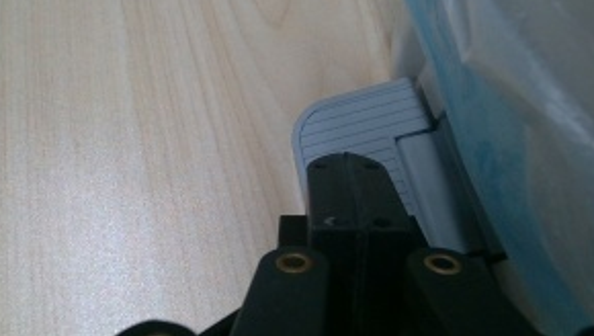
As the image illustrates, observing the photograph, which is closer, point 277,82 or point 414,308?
point 414,308

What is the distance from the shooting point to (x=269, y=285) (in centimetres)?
6.4

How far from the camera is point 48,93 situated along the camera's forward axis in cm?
13.2

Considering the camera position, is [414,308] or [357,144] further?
[357,144]

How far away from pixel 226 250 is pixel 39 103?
7.1 centimetres

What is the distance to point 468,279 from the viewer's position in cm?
6.4

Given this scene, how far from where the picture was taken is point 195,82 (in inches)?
5.36

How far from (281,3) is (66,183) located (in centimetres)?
8.8

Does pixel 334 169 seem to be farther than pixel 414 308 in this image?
Yes

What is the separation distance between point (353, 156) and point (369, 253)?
0.03m

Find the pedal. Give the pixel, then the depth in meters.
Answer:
(355, 123), 0.099 meters

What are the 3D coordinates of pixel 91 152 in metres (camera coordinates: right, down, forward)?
(-0.059, -0.004, 0.126)

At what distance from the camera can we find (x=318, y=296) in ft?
0.20

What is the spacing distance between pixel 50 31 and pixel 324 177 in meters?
0.11

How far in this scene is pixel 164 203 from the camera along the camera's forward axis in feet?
0.40

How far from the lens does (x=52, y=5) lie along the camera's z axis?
0.14 metres

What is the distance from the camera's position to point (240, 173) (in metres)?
0.13

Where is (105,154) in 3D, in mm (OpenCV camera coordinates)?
(-54, -4, 126)
